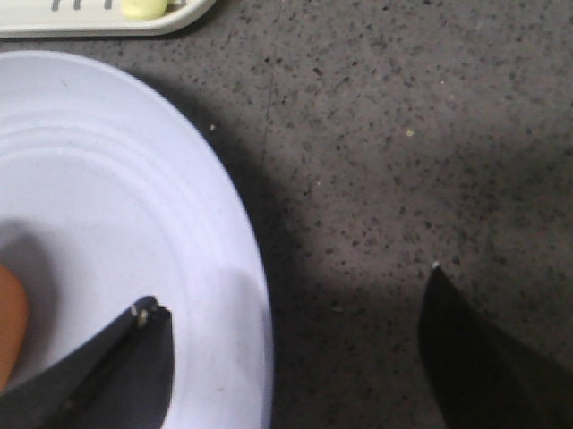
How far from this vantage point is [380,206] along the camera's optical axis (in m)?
0.160

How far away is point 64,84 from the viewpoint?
0.573 feet

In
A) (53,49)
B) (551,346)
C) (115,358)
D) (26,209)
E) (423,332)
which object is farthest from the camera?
(53,49)

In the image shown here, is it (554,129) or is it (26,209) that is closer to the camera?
(554,129)

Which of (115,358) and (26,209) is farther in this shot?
(26,209)

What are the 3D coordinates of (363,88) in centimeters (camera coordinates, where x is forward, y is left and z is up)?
(17.1, -3.1, 4.5)

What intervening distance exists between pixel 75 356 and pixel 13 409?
0.017 m

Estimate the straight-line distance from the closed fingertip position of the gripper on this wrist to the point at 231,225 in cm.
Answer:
4.1

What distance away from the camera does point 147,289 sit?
6.63 inches

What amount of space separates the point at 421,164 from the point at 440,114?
0.020m

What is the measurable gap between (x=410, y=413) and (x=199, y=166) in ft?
0.349

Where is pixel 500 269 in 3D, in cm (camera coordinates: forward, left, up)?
(14.7, -7.2, -2.2)

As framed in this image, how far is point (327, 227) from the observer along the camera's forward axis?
0.533 ft

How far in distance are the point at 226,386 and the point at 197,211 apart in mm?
61

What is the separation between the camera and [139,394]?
0.096 m

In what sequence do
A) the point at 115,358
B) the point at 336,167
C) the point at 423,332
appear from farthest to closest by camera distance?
the point at 336,167
the point at 423,332
the point at 115,358

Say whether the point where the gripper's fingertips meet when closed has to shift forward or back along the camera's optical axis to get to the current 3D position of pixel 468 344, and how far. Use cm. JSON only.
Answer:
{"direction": "back", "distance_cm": 2.9}

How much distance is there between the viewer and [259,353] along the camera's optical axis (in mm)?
130

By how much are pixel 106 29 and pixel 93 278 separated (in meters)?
0.106

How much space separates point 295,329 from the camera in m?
0.158

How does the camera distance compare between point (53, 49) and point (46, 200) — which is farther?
point (53, 49)

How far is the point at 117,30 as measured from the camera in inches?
7.60

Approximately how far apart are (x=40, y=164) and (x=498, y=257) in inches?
7.20

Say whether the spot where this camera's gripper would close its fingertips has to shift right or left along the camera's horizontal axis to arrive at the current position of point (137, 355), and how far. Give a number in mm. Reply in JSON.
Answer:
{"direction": "left", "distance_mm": 34}

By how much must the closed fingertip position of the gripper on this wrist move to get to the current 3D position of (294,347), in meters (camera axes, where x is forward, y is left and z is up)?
(0.040, -0.001, -0.019)

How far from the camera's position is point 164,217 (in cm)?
17.0

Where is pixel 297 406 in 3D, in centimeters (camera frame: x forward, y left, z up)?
(15.2, -0.5, -6.9)
